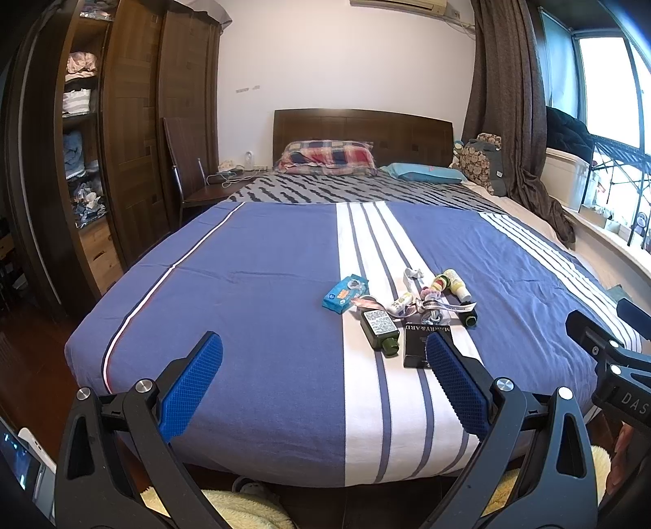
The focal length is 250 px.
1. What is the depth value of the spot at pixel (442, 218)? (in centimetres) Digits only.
84.6
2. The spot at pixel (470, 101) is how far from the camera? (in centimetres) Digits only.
154.8
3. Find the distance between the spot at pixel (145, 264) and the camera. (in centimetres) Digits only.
51.3
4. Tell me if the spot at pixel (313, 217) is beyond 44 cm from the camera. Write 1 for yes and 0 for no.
1
